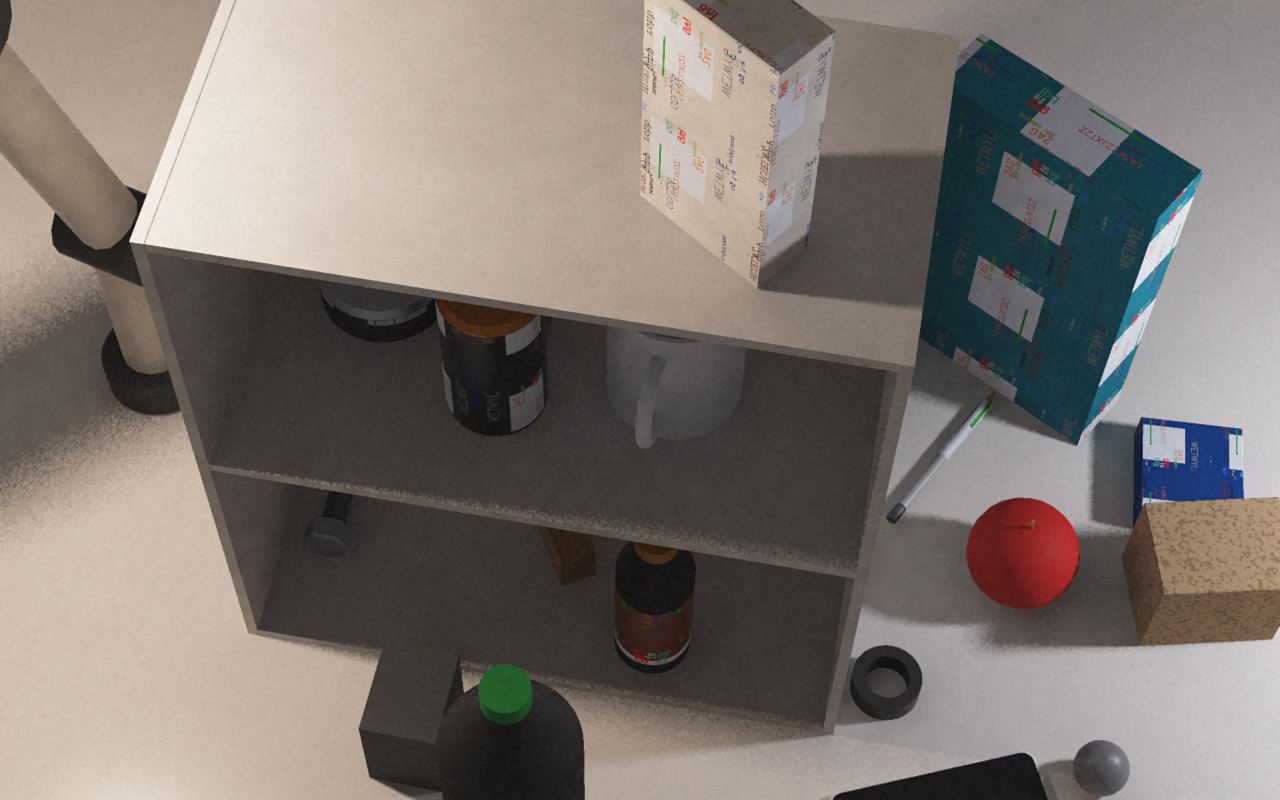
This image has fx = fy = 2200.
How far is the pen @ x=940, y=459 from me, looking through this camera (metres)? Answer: about 1.7 m
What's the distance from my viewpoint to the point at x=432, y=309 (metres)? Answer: about 1.4 m
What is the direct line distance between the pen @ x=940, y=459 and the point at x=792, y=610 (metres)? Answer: about 0.2 m
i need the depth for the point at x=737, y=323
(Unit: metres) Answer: about 1.2 m
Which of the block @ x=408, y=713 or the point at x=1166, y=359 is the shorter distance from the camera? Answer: the block @ x=408, y=713
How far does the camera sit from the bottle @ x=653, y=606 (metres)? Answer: about 1.5 m
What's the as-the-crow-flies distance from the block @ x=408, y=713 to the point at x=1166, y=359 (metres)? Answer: about 0.7 m
